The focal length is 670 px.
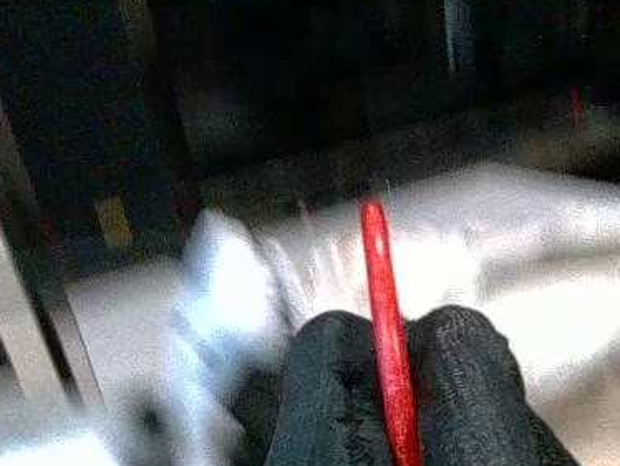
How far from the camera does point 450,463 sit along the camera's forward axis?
0.06m

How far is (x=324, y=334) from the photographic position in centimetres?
8.4

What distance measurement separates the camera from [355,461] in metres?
0.06

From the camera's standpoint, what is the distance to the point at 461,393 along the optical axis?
71mm

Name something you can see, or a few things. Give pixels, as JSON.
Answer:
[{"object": "red wire", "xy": [378, 281]}]
